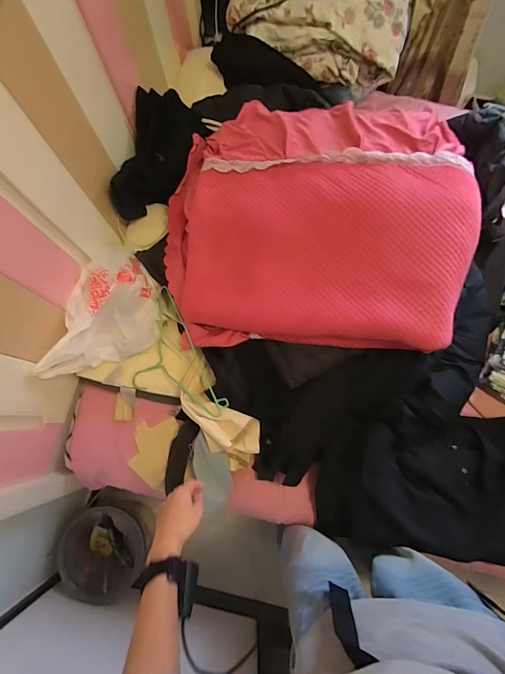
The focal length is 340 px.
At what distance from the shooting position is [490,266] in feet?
3.177

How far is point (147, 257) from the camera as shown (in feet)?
3.335

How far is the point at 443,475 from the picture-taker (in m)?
0.859

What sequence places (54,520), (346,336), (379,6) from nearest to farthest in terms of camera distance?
(346,336), (379,6), (54,520)

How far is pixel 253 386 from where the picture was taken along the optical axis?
2.893 ft

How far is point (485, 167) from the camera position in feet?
2.936

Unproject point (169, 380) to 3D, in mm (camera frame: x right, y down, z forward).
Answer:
(-234, 124, 963)

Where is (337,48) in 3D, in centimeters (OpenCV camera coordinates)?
(26.5, -89.7, 105.9)

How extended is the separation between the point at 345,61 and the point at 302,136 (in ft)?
1.518

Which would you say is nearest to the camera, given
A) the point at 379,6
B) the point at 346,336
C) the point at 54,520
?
the point at 346,336

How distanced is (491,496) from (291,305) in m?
0.687

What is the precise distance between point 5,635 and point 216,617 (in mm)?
541

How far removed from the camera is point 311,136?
2.847ft

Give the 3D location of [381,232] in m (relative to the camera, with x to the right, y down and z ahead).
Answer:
(0.290, -0.234, 0.763)

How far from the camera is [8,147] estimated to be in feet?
1.953

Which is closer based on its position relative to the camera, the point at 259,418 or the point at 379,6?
the point at 259,418

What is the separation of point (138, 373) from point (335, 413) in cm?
54.8

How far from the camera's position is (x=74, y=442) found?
3.236 ft

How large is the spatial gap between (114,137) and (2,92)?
379mm

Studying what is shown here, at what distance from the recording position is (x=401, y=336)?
0.748 m

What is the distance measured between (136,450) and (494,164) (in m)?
1.245

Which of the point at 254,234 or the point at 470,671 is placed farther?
the point at 254,234

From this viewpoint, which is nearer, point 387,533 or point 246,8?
point 387,533
